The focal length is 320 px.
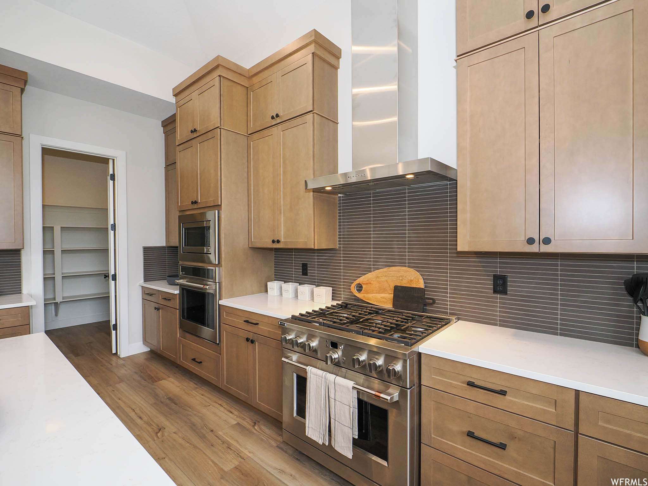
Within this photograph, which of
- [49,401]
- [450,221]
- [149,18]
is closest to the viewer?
[49,401]

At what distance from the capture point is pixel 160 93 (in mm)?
3510

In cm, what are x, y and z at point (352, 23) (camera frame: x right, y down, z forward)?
(21, -160, 235)

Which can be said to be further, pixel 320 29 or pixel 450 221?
pixel 320 29

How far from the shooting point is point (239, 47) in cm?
343

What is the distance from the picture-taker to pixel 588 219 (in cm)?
139

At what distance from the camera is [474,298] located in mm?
2045

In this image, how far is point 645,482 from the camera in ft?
3.59

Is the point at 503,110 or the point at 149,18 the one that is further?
the point at 149,18

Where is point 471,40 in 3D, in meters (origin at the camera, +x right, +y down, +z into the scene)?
(0.77, -1.05, 1.67)

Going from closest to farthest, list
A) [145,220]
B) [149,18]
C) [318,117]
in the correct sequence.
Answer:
[318,117], [149,18], [145,220]

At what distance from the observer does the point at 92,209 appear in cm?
536

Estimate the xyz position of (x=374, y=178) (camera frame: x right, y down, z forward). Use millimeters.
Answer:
(309, -394, 1953)

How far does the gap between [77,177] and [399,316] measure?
18.2 feet

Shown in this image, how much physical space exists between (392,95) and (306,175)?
2.73ft

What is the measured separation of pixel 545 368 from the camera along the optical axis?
1.32m

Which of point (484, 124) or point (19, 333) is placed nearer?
point (484, 124)

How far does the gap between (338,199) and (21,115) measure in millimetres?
2980

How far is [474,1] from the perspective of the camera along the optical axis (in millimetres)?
1652

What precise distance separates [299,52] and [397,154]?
46.9 inches

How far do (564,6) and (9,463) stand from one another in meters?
2.47

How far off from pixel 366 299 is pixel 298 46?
2030 millimetres

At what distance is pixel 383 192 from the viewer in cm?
243
